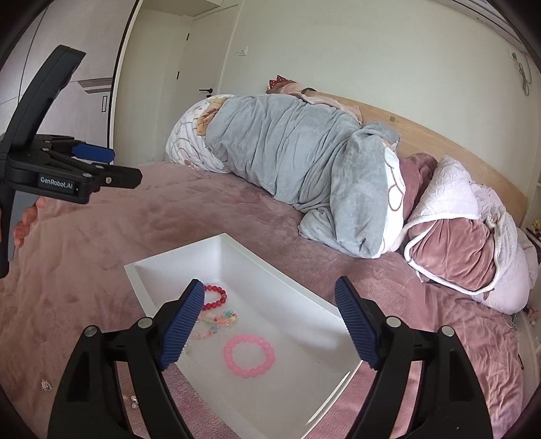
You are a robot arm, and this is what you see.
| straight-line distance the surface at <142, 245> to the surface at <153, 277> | 194 millimetres |
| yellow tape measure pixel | no yellow tape measure visible |
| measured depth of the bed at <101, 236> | 389 millimetres |
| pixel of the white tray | <176, 267> |
